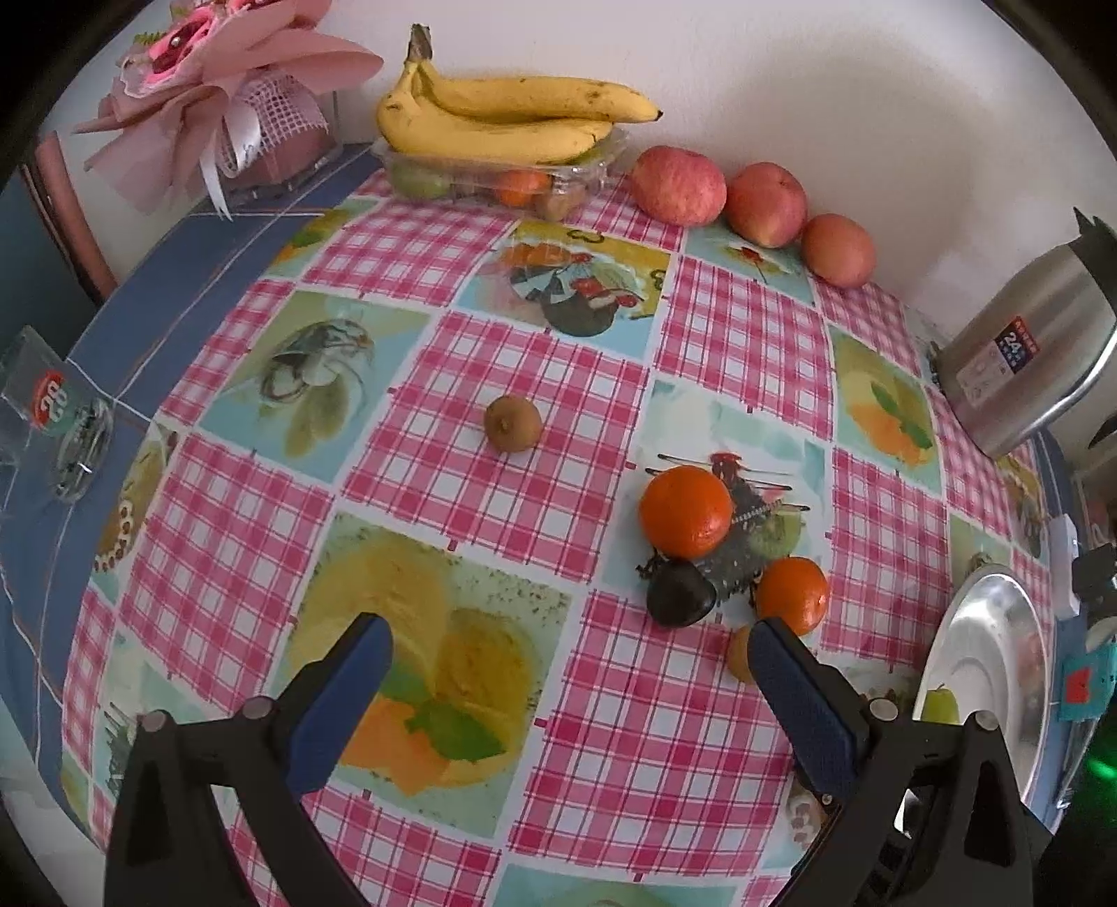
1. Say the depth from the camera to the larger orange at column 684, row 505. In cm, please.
~16.5 centimeters
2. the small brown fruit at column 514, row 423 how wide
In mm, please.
~25 millimeters
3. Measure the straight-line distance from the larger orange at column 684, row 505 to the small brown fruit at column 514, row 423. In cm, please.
~7.9 centimeters
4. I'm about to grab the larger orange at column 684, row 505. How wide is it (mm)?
~38 millimeters
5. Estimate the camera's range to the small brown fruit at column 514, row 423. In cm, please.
~18.1 centimeters
